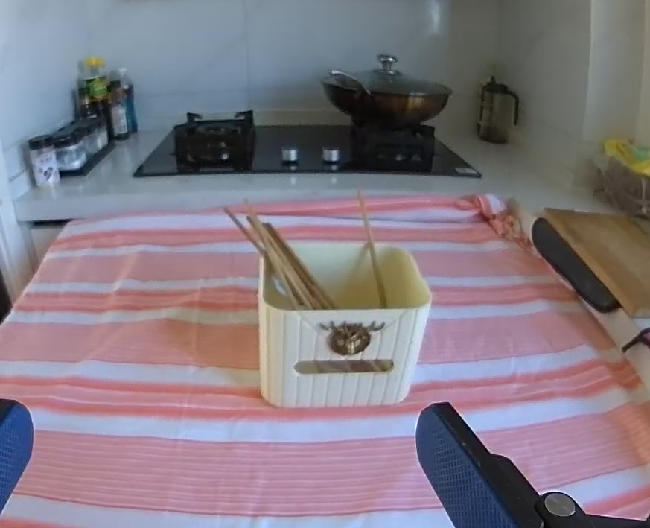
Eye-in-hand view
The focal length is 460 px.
Q: please estimate depth for the surface at 337,27
A: 1218 mm
Q: For this image, determine the depth of the surface at 249,318.
A: 579 mm
Q: Depth estimate for the surface at 542,77, please.
A: 1052 mm
Q: When you look at this picture and think about how far things are from the camera, which would you say is nearer, the surface at 312,215 or the surface at 482,47?
A: The surface at 312,215
Q: Distance from camera to the surface at 495,506: does it exceed 30 mm?
A: Yep
Q: Is the surface at 309,477 less than 700 mm from the camera?
A: Yep
